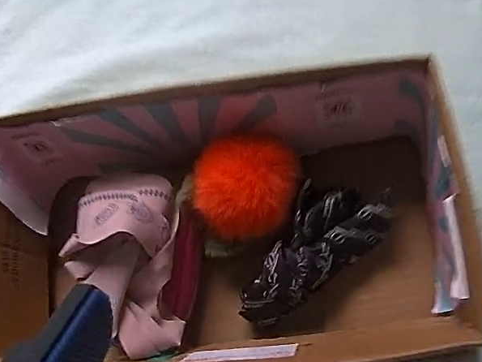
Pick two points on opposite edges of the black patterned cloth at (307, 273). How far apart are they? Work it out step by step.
True size: about 10.0 cm
Edge pixels: (279, 322), (357, 191)
Size in the image = sqrt((357 - 279)^2 + (322 - 191)^2) = 152 px
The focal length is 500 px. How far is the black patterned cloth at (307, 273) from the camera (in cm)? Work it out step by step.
Depth = focal length * true size / size in the image = 500 * 10.0 / 152 = 32.9 cm
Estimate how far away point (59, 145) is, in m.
0.335
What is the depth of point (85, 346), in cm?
9.6
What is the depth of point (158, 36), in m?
0.431
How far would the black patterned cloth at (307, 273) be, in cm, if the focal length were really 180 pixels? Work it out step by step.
Depth = focal length * true size / size in the image = 180 * 10.0 / 152 = 11.8 cm
